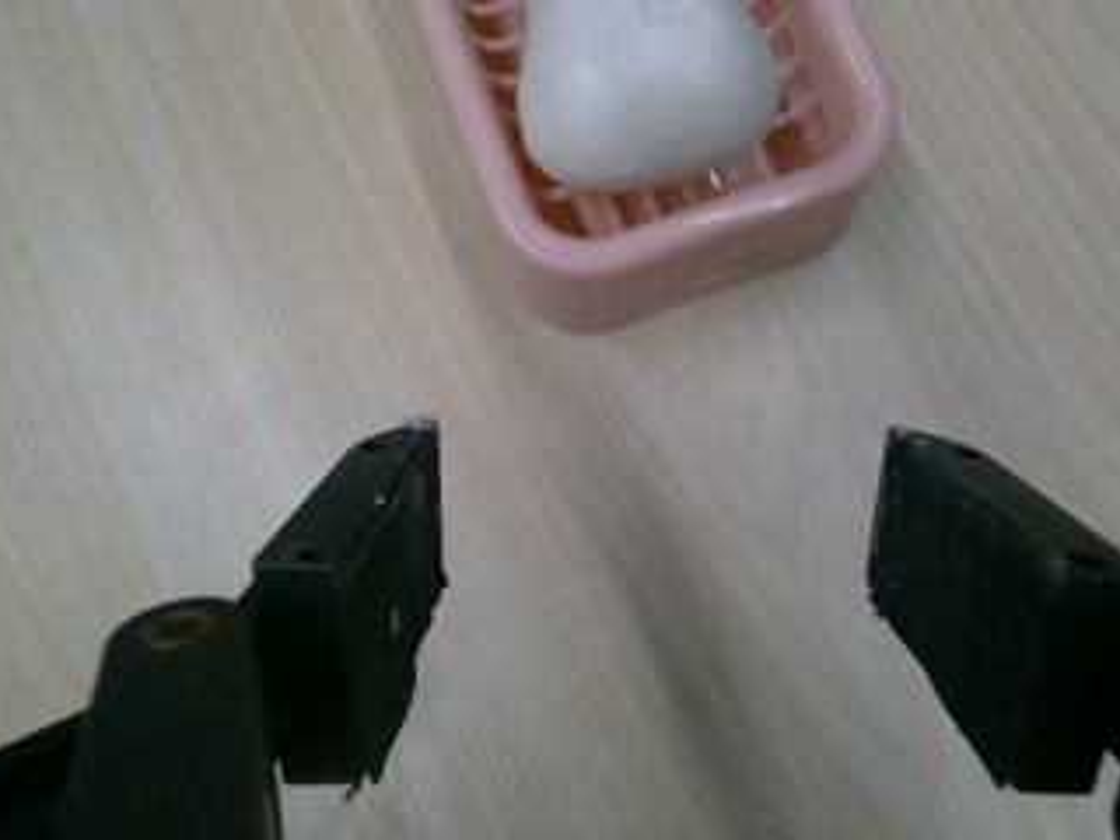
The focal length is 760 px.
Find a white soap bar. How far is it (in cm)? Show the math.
Pixel: (649, 89)
Opposite edges: (519, 94), (778, 94)
Span in the image = 778 − 519 = 259 px
Real span ≈ 5.0 cm
Distance = focal length × real span ÷ span in the image = 760 × 5.0 ÷ 259 = 14.7 cm
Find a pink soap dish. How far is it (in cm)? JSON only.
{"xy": [617, 253], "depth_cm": 14.8}
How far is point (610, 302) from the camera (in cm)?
16.3
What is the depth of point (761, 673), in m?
0.166
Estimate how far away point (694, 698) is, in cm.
16.6
